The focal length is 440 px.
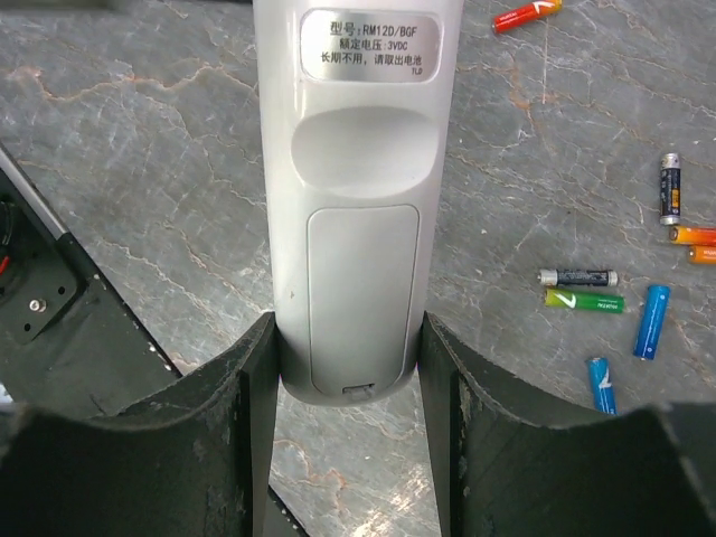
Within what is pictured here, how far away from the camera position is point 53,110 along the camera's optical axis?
1.199 ft

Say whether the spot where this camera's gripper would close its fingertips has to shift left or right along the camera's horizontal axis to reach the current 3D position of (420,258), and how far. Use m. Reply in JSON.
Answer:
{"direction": "right", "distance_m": 0.019}

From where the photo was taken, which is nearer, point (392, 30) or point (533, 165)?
point (392, 30)

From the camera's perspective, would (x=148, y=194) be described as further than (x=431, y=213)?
Yes

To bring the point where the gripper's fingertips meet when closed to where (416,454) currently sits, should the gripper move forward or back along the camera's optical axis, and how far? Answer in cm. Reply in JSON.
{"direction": "forward", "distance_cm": 12.3}

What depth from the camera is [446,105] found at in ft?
0.32

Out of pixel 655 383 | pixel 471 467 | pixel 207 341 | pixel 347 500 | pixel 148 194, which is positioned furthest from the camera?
pixel 148 194

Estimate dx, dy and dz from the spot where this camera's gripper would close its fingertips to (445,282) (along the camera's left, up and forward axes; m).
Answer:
(-0.060, 0.010, 0.132)

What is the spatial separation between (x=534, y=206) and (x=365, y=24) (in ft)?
0.73

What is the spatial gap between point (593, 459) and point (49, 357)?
1.284 ft

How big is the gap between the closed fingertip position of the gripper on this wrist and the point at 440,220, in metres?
0.16

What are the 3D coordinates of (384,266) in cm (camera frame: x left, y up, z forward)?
(-0.7, 0.1, 11.1)

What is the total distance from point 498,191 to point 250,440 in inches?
9.27

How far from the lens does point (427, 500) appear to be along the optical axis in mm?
268

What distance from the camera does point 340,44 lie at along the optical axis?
0.274ft

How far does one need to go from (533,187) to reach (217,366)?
24.0 centimetres

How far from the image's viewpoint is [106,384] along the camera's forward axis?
0.32 meters

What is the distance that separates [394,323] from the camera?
12.2 cm

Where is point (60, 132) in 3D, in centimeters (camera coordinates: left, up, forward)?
(24.6, 11.4, 36.1)

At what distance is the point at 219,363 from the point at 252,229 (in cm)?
22.2

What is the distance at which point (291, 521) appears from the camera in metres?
0.28

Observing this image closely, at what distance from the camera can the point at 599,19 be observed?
280 mm

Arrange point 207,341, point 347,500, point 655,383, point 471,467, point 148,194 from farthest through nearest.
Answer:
point 148,194 → point 207,341 → point 347,500 → point 655,383 → point 471,467

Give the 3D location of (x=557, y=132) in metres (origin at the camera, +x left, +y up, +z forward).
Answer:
(-0.129, 0.087, 0.277)

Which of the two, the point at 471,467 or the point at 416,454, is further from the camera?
the point at 416,454

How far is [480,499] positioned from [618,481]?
38 mm

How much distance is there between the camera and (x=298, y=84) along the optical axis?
89 mm
